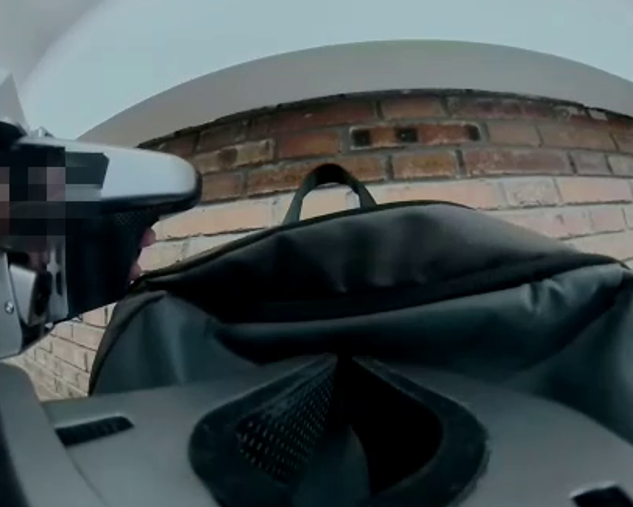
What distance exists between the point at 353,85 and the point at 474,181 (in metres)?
0.242

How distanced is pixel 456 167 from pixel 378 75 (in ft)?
0.608

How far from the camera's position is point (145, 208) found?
0.381 feet

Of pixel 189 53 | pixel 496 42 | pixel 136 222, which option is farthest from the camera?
pixel 189 53

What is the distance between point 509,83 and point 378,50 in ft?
0.751

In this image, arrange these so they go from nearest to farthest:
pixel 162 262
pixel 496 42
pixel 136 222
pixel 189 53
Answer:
pixel 136 222 < pixel 496 42 < pixel 189 53 < pixel 162 262

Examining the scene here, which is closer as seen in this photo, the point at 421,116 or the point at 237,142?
the point at 421,116

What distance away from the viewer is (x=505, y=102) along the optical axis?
0.304 meters

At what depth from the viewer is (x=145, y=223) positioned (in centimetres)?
14.2

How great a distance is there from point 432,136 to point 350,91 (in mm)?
153

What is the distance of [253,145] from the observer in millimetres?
399

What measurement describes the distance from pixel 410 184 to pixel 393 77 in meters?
0.166

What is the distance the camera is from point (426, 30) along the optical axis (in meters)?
0.209

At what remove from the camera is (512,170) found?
29.4 cm

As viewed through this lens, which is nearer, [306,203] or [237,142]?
[306,203]

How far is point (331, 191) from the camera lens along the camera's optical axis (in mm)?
356

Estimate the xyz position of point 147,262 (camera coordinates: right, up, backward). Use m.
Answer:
(-0.334, -0.021, -0.422)

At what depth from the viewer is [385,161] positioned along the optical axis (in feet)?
1.123

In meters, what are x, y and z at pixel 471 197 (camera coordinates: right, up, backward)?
(0.235, 0.085, -0.306)

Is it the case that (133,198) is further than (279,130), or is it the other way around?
(279,130)

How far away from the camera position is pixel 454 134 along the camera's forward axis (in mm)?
322

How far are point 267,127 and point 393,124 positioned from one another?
0.741 ft

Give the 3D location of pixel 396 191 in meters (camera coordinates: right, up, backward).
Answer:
(0.120, 0.095, -0.333)
